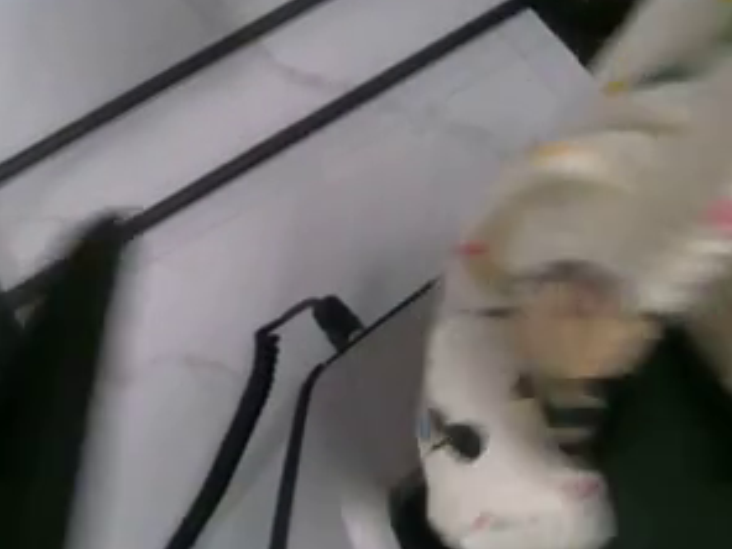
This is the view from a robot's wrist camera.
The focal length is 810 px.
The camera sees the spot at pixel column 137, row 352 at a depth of 76.6cm.
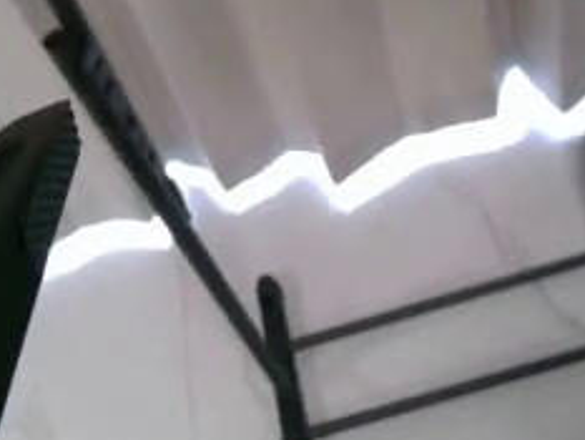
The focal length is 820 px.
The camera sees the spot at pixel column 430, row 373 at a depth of 115.1cm.
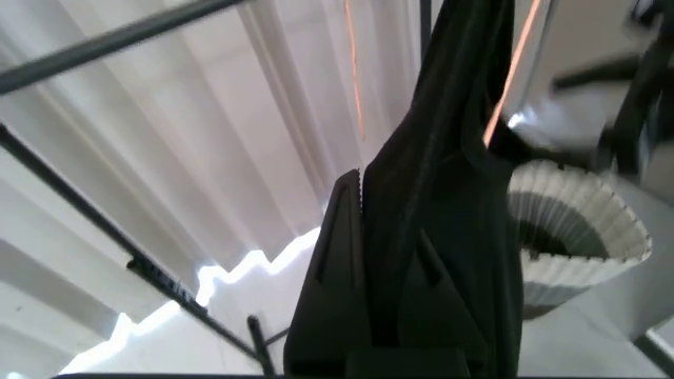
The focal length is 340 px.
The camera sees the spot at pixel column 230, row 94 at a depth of 95.9cm.
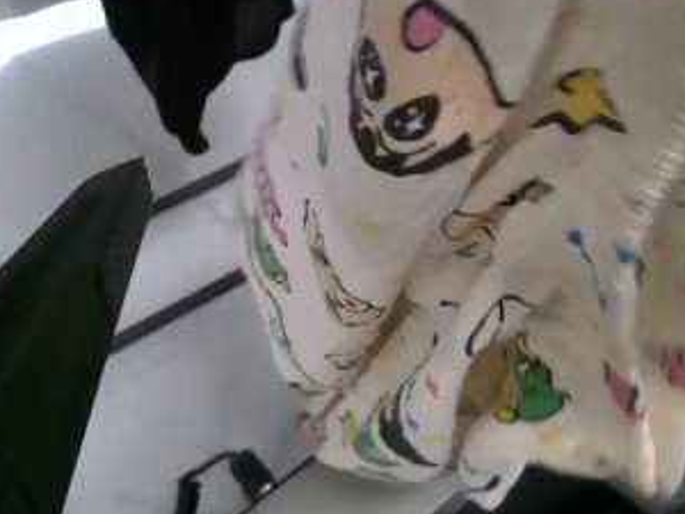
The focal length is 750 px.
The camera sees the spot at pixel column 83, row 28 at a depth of 101.6cm.
